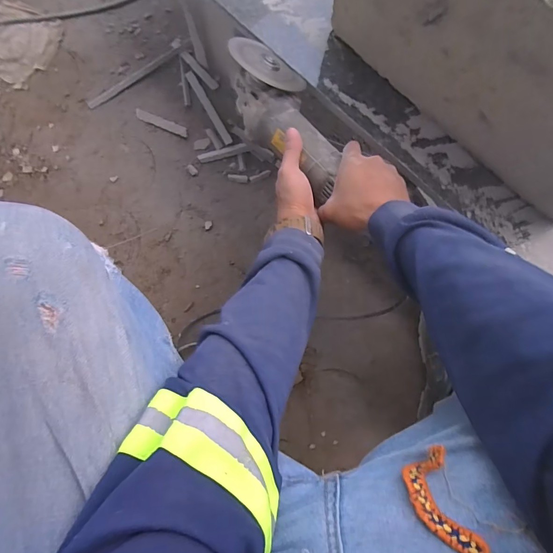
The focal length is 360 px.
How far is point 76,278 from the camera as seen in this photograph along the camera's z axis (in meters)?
0.228

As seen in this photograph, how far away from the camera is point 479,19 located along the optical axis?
0.330 metres

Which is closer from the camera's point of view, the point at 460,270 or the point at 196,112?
the point at 460,270

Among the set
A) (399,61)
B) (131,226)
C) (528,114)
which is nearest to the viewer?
(528,114)

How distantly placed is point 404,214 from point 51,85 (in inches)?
32.67

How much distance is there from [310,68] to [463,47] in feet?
0.623

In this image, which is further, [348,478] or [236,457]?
[348,478]

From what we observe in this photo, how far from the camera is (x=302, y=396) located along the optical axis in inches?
26.14

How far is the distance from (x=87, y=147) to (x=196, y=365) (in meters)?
0.660

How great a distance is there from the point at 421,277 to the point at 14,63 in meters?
0.952

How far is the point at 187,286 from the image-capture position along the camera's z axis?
69.8cm

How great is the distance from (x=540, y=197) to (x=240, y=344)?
1.284ft

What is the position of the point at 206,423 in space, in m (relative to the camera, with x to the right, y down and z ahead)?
(-0.045, 0.094, 0.232)

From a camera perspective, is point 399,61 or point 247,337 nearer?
point 247,337

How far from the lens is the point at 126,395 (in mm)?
245

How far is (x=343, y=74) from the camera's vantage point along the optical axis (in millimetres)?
478

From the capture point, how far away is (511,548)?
23.0 centimetres

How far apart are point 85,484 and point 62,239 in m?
0.147

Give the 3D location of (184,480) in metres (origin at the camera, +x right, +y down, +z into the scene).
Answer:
(-0.052, 0.115, 0.206)

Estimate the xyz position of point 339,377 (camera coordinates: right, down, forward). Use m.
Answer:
(0.115, 0.184, 0.665)

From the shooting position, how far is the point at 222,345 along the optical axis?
0.989 feet

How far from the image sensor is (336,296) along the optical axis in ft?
2.265

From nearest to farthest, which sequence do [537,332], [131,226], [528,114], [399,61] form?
1. [537,332]
2. [528,114]
3. [399,61]
4. [131,226]
